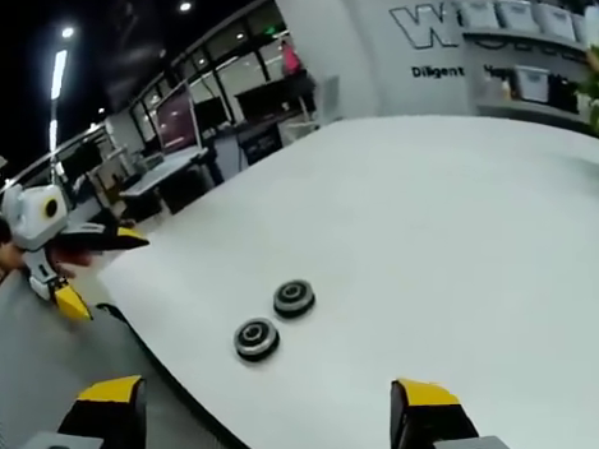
Work out how far the point at 308,248 is from the point at 143,287. (in cm) Number only. Answer: 28.2
From the viewpoint of this shot, is the point at 270,393 under 10 cm away? (yes/no) Answer: no
how far between the point at 262,24 and the point at 270,393
(in cm) Number only. Answer: 401.7
Check if the point at 262,24 is closer to camera than the point at 489,278. (yes/no) Answer: no
Estimate the distance between the camera and the point at 308,248. (in cm) Number only. Answer: 36.9
Camera distance of the point at 428,232 (cm)? Number only. Answer: 33.0
Give the depth of the point at 227,54 relative to the camera. (in cm) Number only. Answer: 341.1
Judge whether the point at 143,287 lies more than 53 cm away from the camera. (yes/no) Answer: no
